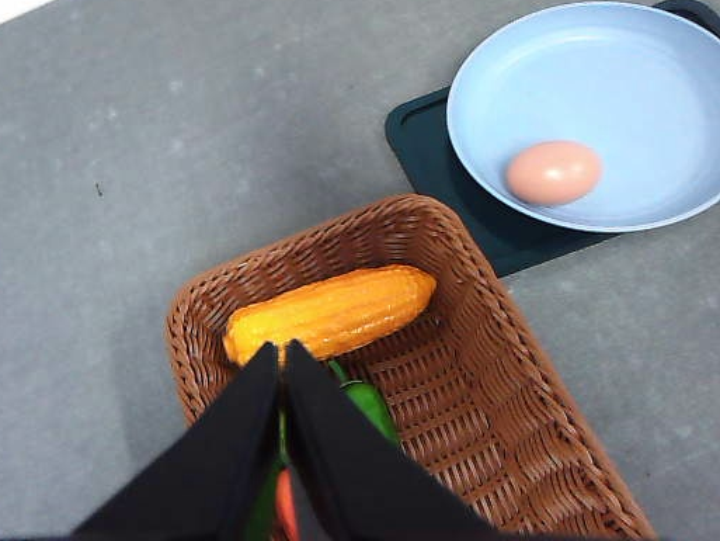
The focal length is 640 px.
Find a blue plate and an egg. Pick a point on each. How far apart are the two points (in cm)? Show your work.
Blue plate: at (619, 77), depth ≈ 49.4 cm
Egg: at (555, 172), depth ≈ 43.3 cm
Difference across the image ≈ 10.6 cm
Depth difference = 49.4 − 43.3 = 6.1 cm
Straight-line distance = √(difference across the image² + depth difference²) = √(10.6² + 6.1²) = 12.2 cm
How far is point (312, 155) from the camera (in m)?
0.53
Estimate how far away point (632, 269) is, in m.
0.42
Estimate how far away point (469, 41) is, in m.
0.56
